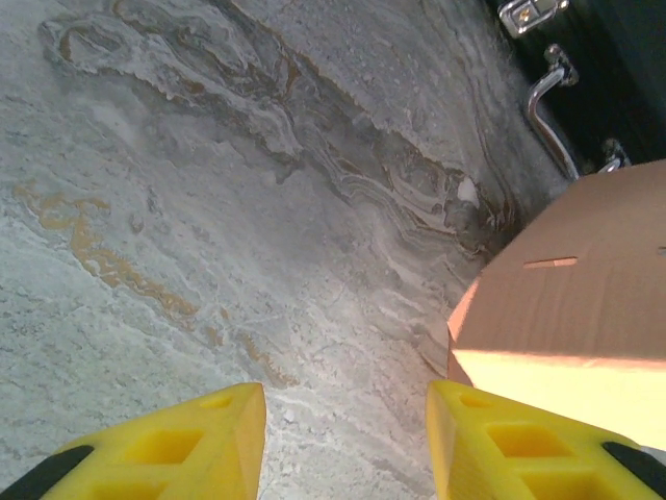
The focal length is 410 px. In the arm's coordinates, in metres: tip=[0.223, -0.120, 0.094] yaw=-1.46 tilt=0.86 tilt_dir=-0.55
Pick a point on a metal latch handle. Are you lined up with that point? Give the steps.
Metal latch handle: at (533, 103)
Where the gripper would land if lowered straight down: (221, 373)
Gap right in the image ≈ 0.218 m
Gap up in the image ≈ 0.182 m
Image right, in the arm's axes = (cos(yaw), sin(yaw)) = (cos(-1.46), sin(-1.46)) = (0.111, -0.994)
Image up, in the arm's axes = (-sin(yaw), cos(yaw)) = (0.994, 0.111)
Move = gap right * image right + gap up * image up = 0.218 * (0.111, -0.994) + 0.182 * (0.994, 0.111) = (0.205, -0.196) m
Goal = tip + move = (0.223, -0.120) + (0.205, -0.196) = (0.428, -0.316) m
Length of the move = sqrt(0.205^2 + (-0.196)^2) = 0.284 m
Lined up (within 0.02 m)? 0.284 >= 0.02, so no
